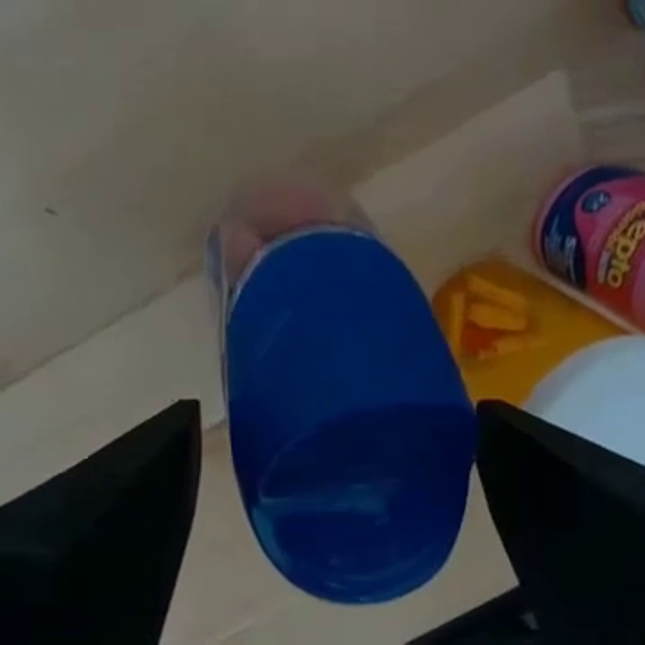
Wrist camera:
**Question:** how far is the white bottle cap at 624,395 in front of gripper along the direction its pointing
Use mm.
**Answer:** 15

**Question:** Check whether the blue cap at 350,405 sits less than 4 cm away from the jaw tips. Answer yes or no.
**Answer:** yes

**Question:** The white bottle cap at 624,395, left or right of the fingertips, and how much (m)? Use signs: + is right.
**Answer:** +0.061

